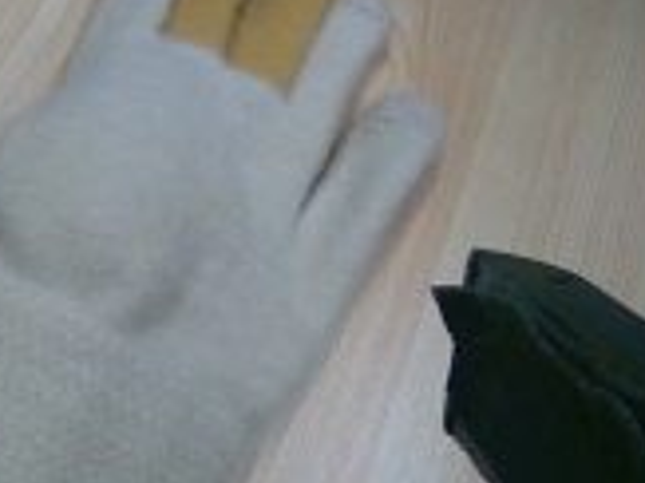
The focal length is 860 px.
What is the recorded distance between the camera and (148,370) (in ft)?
0.59

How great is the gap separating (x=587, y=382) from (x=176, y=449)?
0.359 feet

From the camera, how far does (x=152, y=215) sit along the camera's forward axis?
18.7 centimetres

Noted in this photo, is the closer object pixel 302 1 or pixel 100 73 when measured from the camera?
pixel 100 73

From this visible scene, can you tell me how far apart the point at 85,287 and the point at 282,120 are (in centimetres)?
7.7

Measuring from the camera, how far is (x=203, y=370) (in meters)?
0.19

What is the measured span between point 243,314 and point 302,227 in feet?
0.11

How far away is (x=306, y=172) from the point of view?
22.9 cm

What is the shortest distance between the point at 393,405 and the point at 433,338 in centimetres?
2.3

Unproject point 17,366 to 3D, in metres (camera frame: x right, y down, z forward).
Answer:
(-0.063, 0.025, 0.168)

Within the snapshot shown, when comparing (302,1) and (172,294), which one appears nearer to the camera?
(172,294)

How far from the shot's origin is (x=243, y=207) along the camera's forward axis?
0.690ft

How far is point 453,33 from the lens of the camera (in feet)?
0.94

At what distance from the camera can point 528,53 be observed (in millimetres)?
294

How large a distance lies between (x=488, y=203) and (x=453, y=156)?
1.7 cm

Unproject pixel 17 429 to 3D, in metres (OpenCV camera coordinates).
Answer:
(-0.061, 0.038, 0.164)

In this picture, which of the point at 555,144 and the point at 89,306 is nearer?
the point at 89,306

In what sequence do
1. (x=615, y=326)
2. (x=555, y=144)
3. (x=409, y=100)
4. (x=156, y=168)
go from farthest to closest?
(x=555, y=144), (x=409, y=100), (x=156, y=168), (x=615, y=326)

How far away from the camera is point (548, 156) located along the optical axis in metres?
0.28

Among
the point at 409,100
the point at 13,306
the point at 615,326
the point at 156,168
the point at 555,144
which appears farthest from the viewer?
the point at 555,144

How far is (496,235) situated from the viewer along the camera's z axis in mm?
256

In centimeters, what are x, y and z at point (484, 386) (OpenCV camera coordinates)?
(1.8, 1.7, 10.4)
